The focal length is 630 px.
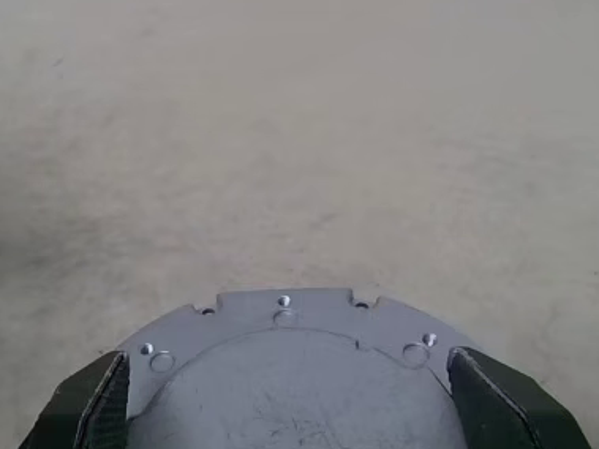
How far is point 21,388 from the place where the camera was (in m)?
0.14

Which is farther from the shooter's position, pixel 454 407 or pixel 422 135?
pixel 422 135

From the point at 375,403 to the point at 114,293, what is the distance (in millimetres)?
91

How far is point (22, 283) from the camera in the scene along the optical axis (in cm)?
16.9

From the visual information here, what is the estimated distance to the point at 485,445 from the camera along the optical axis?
89 millimetres

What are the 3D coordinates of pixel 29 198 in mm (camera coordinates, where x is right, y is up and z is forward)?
(-89, 9, 198)

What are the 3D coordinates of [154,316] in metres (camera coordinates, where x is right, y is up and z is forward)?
(-0.038, -0.024, 0.158)

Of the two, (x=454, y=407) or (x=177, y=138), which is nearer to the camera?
(x=454, y=407)

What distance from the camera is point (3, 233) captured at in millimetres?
185

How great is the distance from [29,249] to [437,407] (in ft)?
0.43

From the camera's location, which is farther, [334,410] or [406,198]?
[406,198]

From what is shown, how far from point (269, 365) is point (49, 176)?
0.14 metres

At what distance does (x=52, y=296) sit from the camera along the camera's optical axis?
165 millimetres

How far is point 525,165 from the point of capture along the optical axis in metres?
0.20

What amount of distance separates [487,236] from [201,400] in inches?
4.16

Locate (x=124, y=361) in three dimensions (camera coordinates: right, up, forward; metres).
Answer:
(-0.028, -0.022, 0.097)

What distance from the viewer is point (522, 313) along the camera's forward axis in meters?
0.16

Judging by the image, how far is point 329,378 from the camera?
103mm

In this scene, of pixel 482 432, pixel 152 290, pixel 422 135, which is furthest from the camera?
pixel 422 135

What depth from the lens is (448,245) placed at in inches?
6.92

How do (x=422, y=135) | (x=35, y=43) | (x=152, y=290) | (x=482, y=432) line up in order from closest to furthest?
(x=482, y=432) < (x=152, y=290) < (x=422, y=135) < (x=35, y=43)

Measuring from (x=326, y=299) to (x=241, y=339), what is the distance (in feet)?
0.07

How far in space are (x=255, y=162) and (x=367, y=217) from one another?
4.4cm
